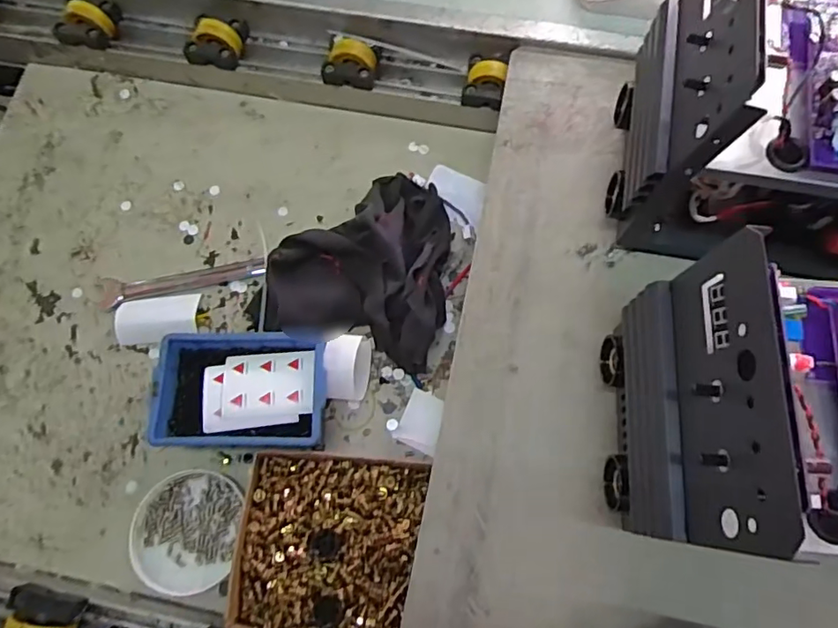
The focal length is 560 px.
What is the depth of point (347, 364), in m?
0.484
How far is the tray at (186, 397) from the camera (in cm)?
49.7
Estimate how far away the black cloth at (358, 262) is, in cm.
53.3
